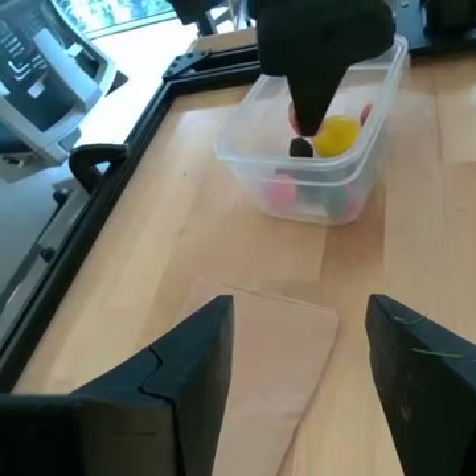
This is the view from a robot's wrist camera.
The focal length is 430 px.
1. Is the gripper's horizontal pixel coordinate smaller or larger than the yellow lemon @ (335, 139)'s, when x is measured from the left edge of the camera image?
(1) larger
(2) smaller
(2)
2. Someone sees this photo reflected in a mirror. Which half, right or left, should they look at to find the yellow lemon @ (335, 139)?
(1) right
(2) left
(2)
